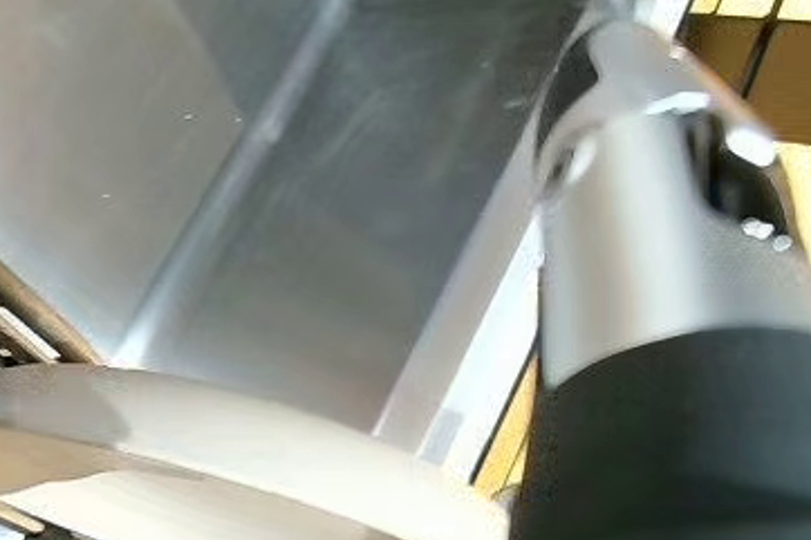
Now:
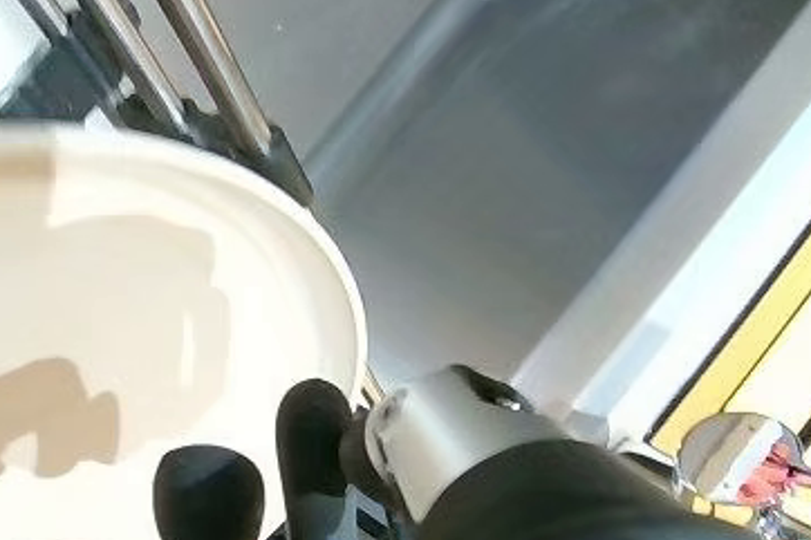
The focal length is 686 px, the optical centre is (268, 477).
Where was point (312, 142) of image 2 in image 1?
[150, 276]
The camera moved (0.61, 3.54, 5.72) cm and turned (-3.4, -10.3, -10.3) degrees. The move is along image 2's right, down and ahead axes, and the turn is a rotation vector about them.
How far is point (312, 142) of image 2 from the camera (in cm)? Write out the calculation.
Same point in image 1: (150, 276)
Lens distortion: small
Corrected for the turn = (150, 276) rotated by (3.4, 10.3, 10.3) degrees = (314, 226)
Parallax in y = 226 − 142 = 84 px
Pixels from centre = 226 − 477 = -251 px
Depth = (focal length × move down − pixels from centre × move ahead) / parallax = (686 × 3.54 − (-251) × 5.72) / 84 = (2428.44 − (-1435.72)) / 84 = 3864.16 / 84 = 46.0 cm
